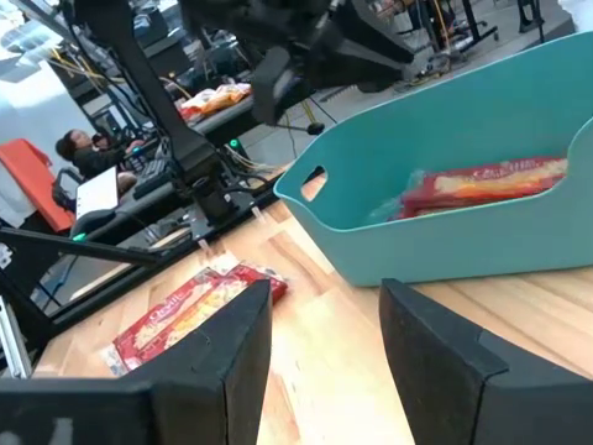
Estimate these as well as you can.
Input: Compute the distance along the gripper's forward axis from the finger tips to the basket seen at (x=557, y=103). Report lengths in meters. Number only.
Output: 0.272
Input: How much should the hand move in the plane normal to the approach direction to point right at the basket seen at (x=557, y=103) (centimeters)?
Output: right: 22.8 / up: 3.2
